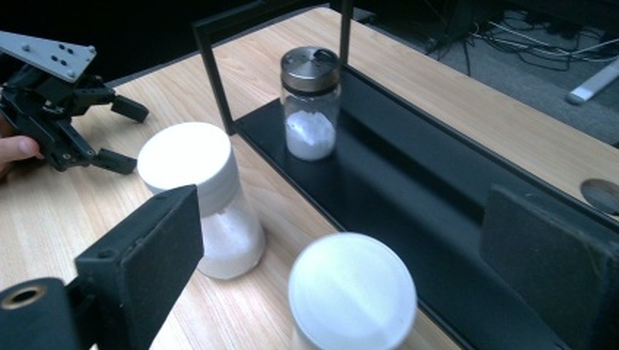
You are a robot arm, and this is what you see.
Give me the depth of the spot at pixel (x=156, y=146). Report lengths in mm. About 194 millimetres from the camera.
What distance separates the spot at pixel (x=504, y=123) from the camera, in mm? It's about 404 millimetres away.
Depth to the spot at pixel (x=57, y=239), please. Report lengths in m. The camera is 0.305 metres from the spot at pixel (x=57, y=239).
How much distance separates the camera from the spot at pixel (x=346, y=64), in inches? Close to 18.0 inches.
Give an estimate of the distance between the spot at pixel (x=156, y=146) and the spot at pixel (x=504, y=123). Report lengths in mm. They're about 407 millimetres apart.
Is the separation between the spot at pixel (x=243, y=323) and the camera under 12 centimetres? No
